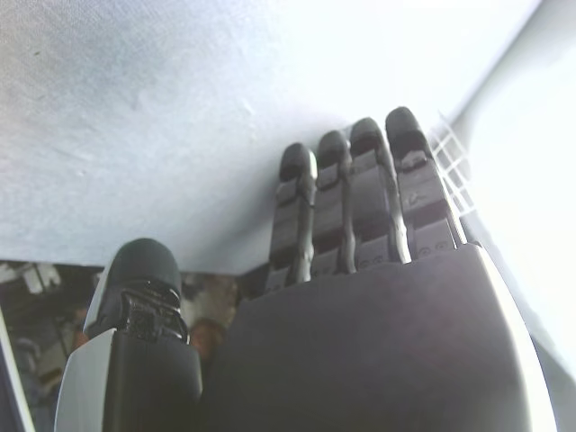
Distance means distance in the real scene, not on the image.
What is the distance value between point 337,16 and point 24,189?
10.23 inches

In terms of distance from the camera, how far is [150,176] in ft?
0.90

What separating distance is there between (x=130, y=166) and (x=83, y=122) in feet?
0.21

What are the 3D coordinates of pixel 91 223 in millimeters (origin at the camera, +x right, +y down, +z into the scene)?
(-217, -6, 295)

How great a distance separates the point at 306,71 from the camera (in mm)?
249

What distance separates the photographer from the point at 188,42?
0.17 metres

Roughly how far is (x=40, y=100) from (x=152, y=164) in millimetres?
101

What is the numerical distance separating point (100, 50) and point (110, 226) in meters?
0.21

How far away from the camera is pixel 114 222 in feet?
1.03

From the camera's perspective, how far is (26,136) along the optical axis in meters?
0.18

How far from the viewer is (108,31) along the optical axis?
146 mm

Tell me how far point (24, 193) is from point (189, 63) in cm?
16.0

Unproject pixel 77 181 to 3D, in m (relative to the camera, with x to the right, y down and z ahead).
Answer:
(-0.183, -0.038, 0.233)

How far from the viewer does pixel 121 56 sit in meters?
0.16

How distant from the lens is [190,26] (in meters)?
0.17

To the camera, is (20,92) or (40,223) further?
(40,223)

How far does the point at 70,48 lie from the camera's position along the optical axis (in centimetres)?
14.3

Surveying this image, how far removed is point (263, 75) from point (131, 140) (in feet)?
0.37

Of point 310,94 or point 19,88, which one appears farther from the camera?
point 310,94

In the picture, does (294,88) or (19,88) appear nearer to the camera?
(19,88)

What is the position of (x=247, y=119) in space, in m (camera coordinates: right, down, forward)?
(-0.054, -0.100, 0.268)
